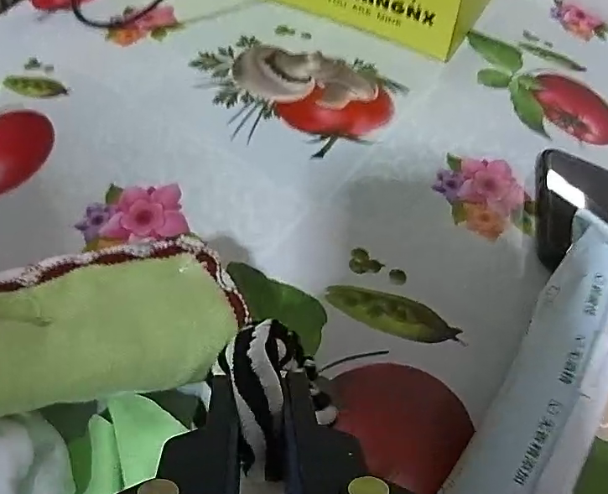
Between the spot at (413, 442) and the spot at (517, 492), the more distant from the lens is the spot at (413, 442).
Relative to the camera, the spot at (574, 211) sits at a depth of 8.9in.
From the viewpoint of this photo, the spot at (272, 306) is 8.0in away.
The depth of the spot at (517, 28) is 13.6in.
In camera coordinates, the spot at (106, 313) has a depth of 6.0in.
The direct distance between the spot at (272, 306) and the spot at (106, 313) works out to 2.8in.
